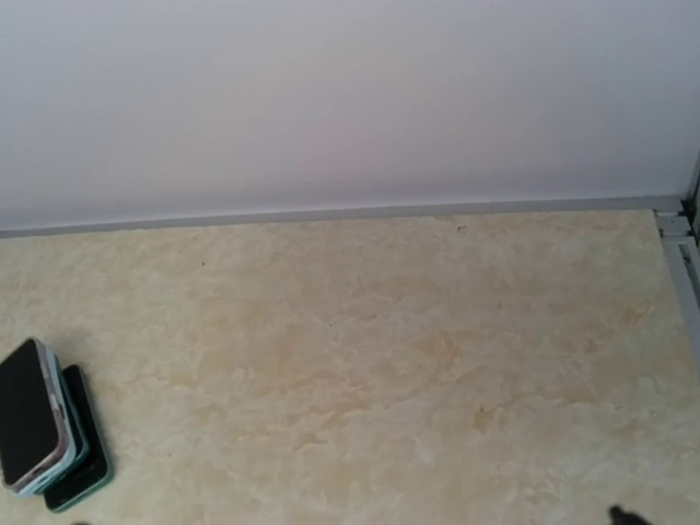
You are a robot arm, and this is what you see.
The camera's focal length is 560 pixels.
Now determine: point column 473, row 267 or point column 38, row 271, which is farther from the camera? Looks like point column 38, row 271.
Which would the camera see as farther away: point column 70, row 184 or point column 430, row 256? Point column 70, row 184 lies farther out.
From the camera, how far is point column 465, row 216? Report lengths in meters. It's about 0.580 m away.
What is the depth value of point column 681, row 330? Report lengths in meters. 0.434 m from the camera.
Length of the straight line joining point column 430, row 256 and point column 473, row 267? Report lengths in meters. It's about 0.045 m.
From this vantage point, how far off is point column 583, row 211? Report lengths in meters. Estimated at 0.553 m.
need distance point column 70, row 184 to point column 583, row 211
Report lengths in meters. approx 0.617 m
